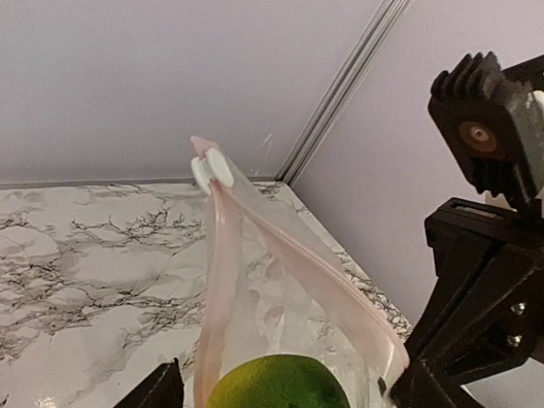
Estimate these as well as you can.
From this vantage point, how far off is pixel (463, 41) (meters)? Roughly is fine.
0.51 m

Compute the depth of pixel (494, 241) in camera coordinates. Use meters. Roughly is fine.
0.13 m

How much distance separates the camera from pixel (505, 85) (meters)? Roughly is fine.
0.09 m

